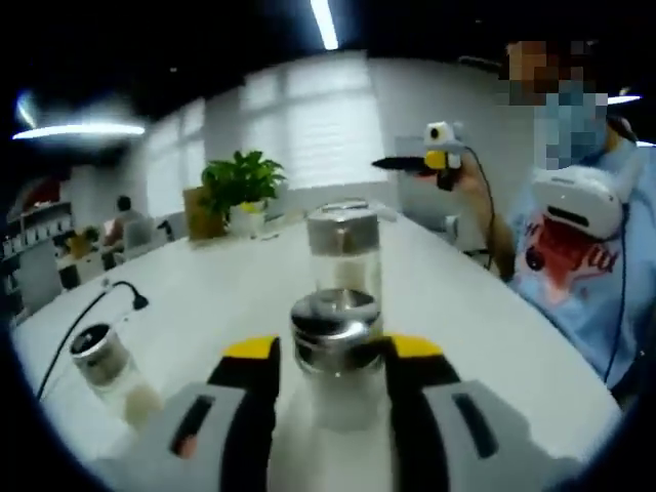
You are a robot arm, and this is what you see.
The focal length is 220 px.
> How far is the bottle near (336, 349) from me, looking through this camera (centimeters)? Answer in JSON.
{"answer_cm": 8.0}
> Depth reading at point (295, 240) (centimeters)? Answer in JSON.
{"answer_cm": 65.4}
> Quick sanity check: the white table near (205, 297) more than 20 cm out from the camera? Answer in JSON.
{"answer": true}
> ok so point (493, 138) and point (352, 370), which one is further away from the camera in this shot
Answer in JSON.
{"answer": "point (493, 138)"}
> Checking: how far is point (173, 340) from my camera right now (centimeters)? Answer in JSON.
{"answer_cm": 18.8}
> Guess how far point (333, 186) is from the lens. [centimeters] Answer in JSON.
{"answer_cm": 234.8}
> What's the range from the camera to point (324, 131) (centimeters)? Answer in JSON.
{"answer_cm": 222.2}
> how far is it the bottle near (336, 349) to point (493, 138)
[centimeters] Answer in JSON.
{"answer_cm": 313.5}
